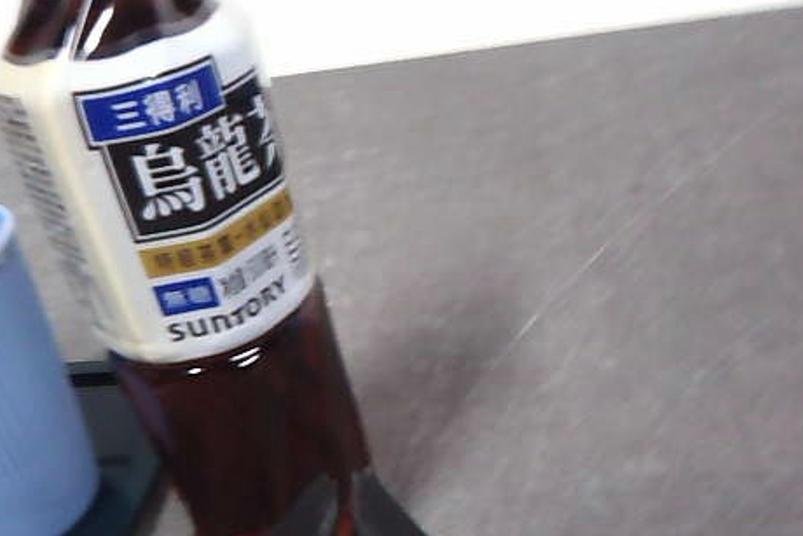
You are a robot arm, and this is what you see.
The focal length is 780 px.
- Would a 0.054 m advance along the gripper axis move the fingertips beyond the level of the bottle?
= Nope
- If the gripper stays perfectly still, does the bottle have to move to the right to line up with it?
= Yep
